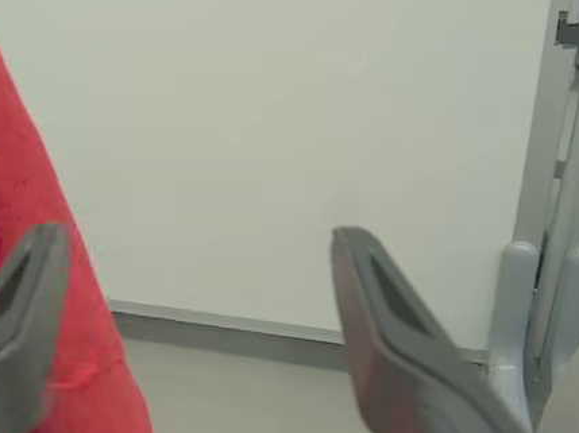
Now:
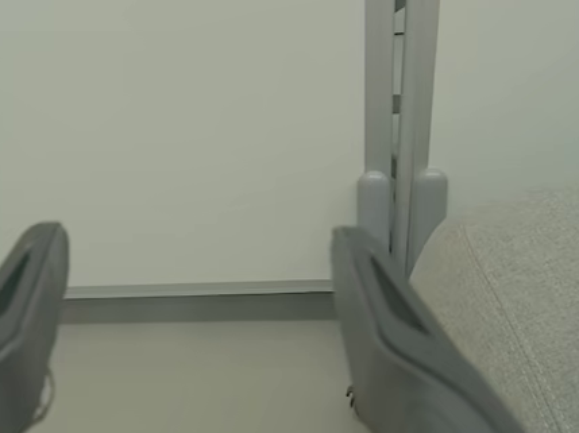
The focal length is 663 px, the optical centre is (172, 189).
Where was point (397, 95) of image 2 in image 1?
[561, 161]
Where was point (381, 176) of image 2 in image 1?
[529, 248]
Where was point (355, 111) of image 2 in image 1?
[511, 176]
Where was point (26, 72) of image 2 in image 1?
[172, 93]
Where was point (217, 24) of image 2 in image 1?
[375, 69]
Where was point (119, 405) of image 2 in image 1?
out of view
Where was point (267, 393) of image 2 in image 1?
out of view
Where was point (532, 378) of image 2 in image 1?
out of view
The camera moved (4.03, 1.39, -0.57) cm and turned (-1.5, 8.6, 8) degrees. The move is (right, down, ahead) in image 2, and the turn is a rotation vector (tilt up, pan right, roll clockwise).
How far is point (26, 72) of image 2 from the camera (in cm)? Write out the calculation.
Same point in image 1: (172, 93)
Lens distortion: small
Corrected for the turn = (172, 93) rotated by (1.5, -8.6, -8) degrees = (57, 82)
Parallax in x = 57 - 26 = 31 px
Pixels from centre = 57 - 172 = -115 px
Depth = (focal length · move right - pixels from centre · move ahead) / parallax = (663 · 4.03 - (-115) · (-0.57)) / 31 = (2671.89 - 65.55) / 31 = 2606.34 / 31 = 84.1 cm
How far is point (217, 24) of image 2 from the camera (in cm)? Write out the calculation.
Same point in image 1: (375, 69)
Lens distortion: small
Corrected for the turn = (375, 69) rotated by (1.5, -8.6, -8) degrees = (252, 35)
Parallax in x = 252 - 217 = 35 px
Pixels from centre = 252 - 172 = 80 px
Depth = (focal length · move right - pixels from centre · move ahead) / parallax = (663 · 4.03 - 80 · (-0.57)) / 35 = (2671.89 - (-45.6)) / 35 = 2717.49 / 35 = 77.6 cm
